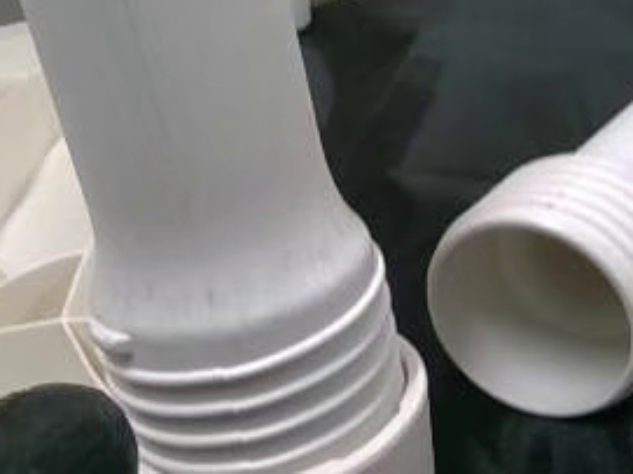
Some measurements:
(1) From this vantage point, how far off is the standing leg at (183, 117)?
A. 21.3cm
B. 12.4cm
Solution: B
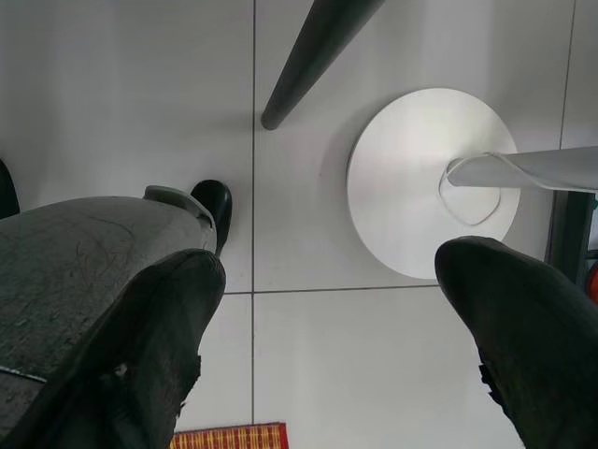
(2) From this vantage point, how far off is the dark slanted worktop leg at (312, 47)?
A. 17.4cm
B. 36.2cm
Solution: A
